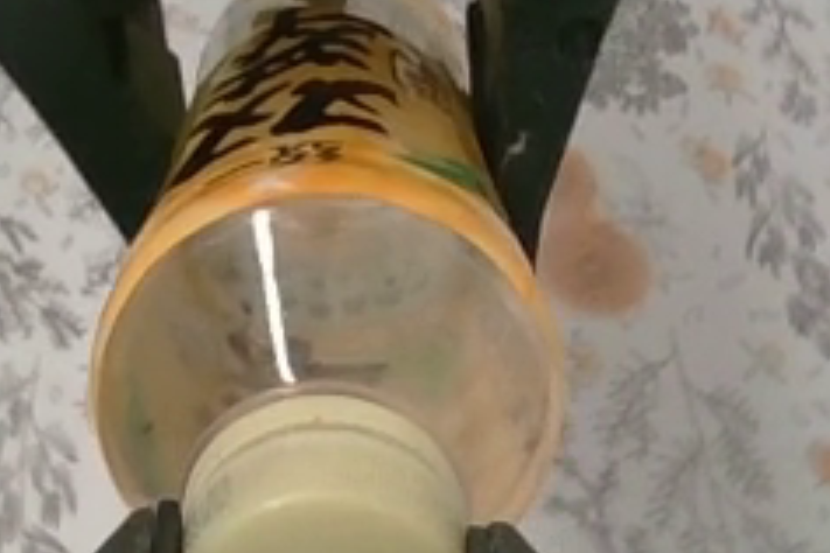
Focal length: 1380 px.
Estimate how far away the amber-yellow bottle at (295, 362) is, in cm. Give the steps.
True size ≈ 5.7 cm
Endpoints: (99, 428), (535, 283)
Size in the image = √((535 - 99)² + (428 - 283)²) = 459 px
Depth = focal length · true size / size in the image = 1380 · 5.7 / 459 = 17.1 cm
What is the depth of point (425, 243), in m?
0.165
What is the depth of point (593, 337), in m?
0.529
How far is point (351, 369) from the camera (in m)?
0.163
